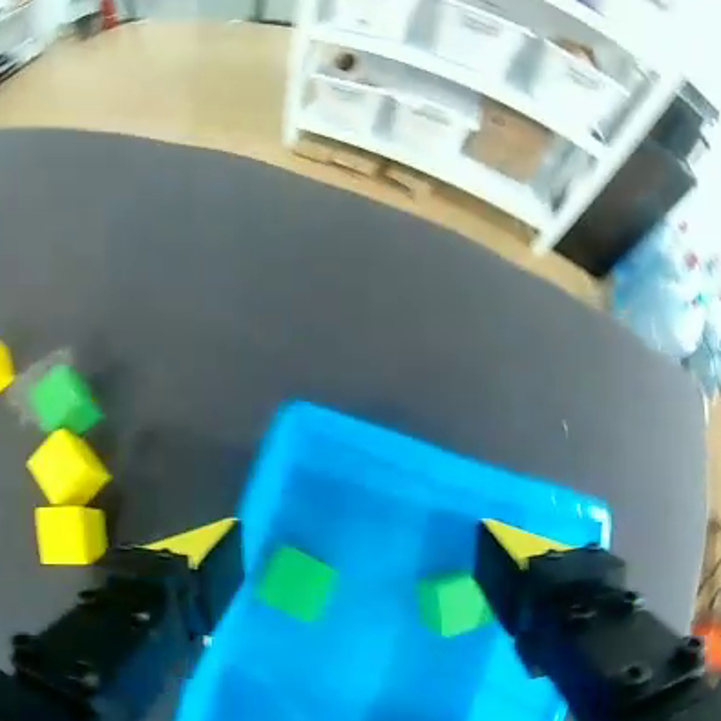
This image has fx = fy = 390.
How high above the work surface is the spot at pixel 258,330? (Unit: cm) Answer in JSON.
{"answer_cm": 0.0}
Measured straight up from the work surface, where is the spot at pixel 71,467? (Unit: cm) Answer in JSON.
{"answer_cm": 3.0}
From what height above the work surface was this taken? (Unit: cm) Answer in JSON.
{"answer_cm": 21.6}
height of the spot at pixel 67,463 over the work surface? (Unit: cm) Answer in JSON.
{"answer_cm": 3.0}
